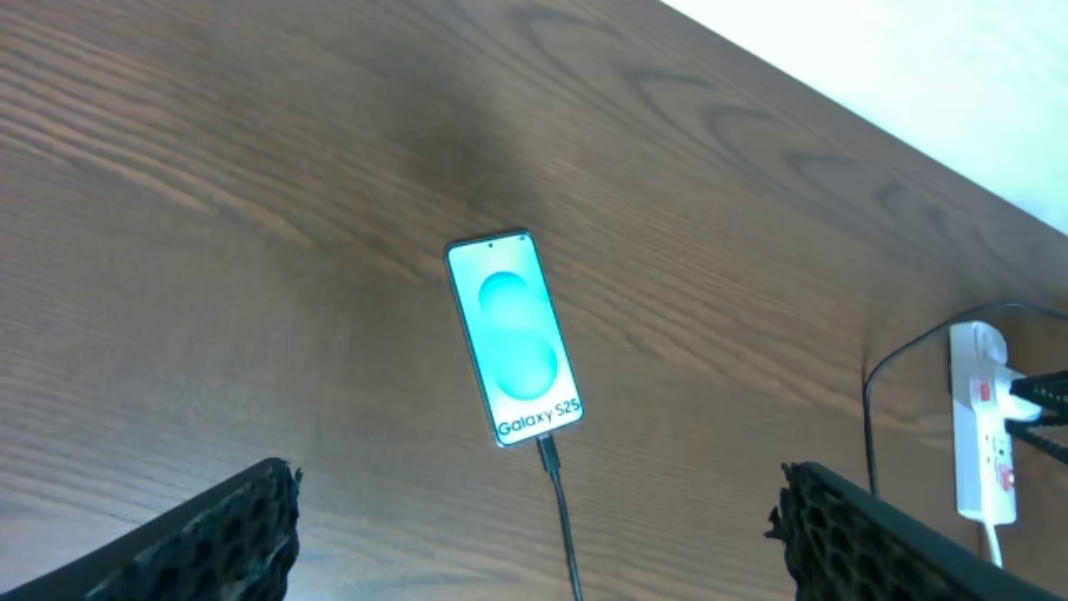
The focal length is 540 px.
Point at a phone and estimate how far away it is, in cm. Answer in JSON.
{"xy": [518, 348], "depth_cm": 38.7}
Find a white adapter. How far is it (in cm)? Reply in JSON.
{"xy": [985, 403], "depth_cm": 53.9}
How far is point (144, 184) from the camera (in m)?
0.324
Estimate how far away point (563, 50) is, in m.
0.470
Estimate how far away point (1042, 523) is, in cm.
59.5
